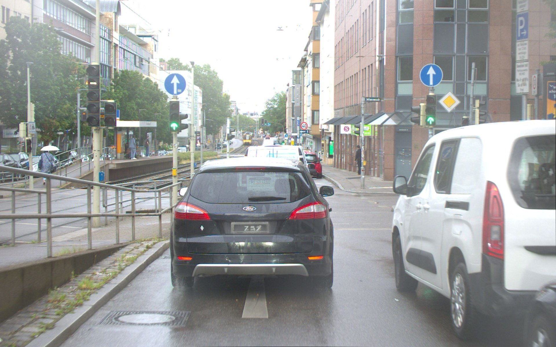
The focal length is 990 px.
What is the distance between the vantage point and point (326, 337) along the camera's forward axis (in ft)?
27.0

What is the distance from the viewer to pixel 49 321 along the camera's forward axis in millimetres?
8209

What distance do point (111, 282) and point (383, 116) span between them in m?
36.8

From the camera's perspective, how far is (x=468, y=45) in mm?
45350

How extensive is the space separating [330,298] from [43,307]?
2.98m

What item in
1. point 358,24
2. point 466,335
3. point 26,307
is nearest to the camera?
point 466,335

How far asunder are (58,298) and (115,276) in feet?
6.31

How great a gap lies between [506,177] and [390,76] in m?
42.7

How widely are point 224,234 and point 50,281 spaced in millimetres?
1772

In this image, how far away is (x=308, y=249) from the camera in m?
10.1

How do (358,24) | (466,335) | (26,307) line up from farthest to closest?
(358,24), (26,307), (466,335)

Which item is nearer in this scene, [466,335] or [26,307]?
[466,335]

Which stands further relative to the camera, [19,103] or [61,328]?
[19,103]

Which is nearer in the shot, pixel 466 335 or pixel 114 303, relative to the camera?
pixel 466 335

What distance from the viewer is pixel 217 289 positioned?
33.0ft

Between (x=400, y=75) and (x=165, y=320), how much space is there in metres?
38.6

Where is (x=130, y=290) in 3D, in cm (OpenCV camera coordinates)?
(-160, 131, 1089)

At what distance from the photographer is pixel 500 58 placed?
1781 inches

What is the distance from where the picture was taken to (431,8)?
149 ft

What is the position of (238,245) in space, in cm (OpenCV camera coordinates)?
(-38, 75, 999)

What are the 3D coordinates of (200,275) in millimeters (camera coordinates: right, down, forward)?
(-766, 1055, 10009)

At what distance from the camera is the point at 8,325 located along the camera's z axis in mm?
7983

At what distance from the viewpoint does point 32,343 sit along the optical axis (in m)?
7.48
